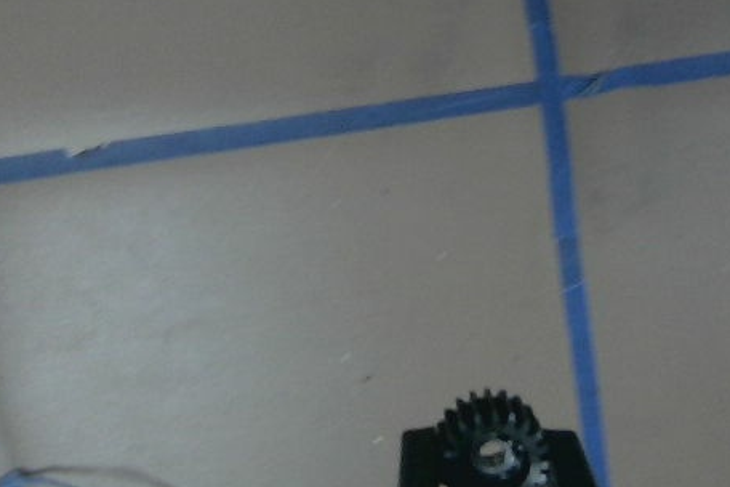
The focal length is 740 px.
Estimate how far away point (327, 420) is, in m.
0.318
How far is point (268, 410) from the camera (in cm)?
31.4
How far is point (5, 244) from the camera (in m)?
0.289
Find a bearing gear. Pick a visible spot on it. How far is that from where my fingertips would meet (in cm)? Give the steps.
Where the fingertips would meet: pixel (488, 478), depth ≈ 16.0 cm
Bearing gear: pixel (492, 438), depth ≈ 14.9 cm
Forward = object depth − fingertip depth = 14.9 − 16.0 = -1.1 cm
Right of the fingertips ≈ 0.0 cm
Down from the fingertips ≈ -1.2 cm
Straight-line distance = √(forward² + right² + down²) = √((-1.1)² + 0.0² + (-1.2)²) = 1.6 cm
